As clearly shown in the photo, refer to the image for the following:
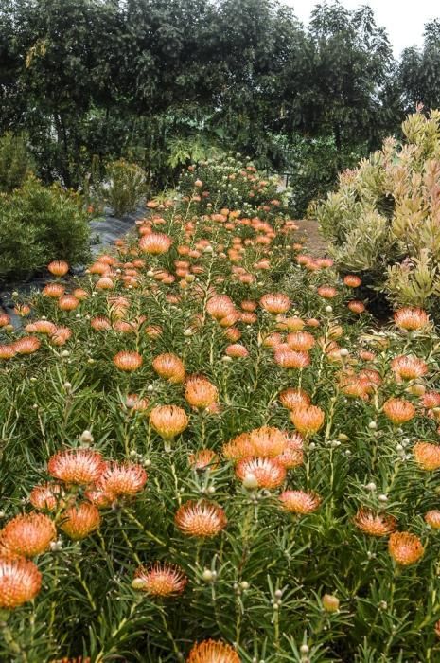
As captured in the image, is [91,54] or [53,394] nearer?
[53,394]

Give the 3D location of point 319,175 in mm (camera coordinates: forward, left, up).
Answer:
(13281, -2325, 3643)

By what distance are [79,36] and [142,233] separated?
8.94 m

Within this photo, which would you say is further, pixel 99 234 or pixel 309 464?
pixel 99 234

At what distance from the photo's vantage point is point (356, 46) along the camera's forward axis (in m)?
13.1

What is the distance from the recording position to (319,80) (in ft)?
43.0

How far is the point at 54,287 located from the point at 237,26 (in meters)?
11.5

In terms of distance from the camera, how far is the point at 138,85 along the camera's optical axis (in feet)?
39.9

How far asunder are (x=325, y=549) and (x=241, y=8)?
12965mm

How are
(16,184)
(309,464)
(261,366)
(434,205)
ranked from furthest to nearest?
1. (16,184)
2. (434,205)
3. (261,366)
4. (309,464)

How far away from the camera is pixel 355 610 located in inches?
50.3

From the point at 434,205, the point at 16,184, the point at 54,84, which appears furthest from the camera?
the point at 54,84

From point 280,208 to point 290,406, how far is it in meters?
9.20

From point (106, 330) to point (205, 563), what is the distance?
1405mm

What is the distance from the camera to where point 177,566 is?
3.80ft

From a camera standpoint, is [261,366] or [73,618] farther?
[261,366]

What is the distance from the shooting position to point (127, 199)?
30.2 feet

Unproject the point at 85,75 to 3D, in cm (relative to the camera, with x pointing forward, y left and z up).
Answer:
(1193, 282, 538)

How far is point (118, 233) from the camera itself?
8305 millimetres

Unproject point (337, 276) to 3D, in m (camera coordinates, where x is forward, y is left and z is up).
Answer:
(4.75, -0.98, 0.46)

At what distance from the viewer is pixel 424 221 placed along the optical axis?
168 inches

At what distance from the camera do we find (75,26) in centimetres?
1154

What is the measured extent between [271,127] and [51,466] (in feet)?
45.3
